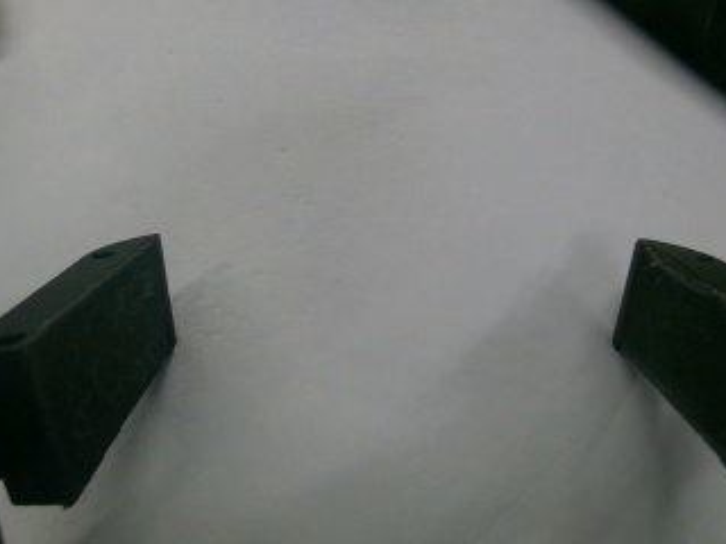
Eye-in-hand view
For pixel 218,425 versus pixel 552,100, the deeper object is pixel 552,100.
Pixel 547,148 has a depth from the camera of 121mm.
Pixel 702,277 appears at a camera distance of 73mm.
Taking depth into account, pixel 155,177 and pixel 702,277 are 109mm apart.
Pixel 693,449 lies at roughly 93mm from the camera.
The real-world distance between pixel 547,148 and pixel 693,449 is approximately 72mm.
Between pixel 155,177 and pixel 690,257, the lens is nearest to pixel 690,257.
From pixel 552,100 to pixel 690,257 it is 63mm.
